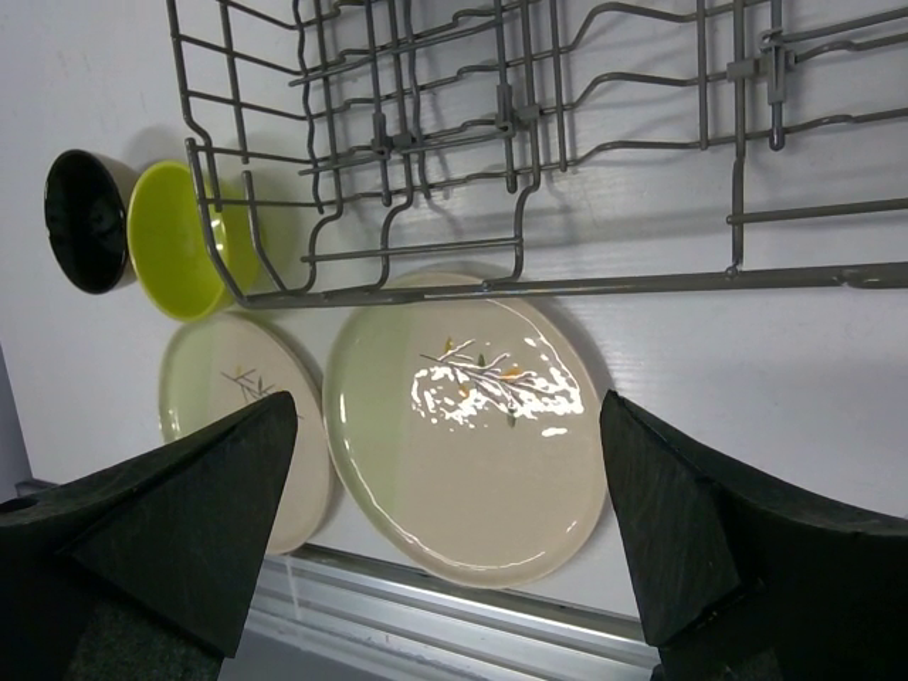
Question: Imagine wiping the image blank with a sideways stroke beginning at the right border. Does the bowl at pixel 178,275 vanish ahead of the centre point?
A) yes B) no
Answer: B

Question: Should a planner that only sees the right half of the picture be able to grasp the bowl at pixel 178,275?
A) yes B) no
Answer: B

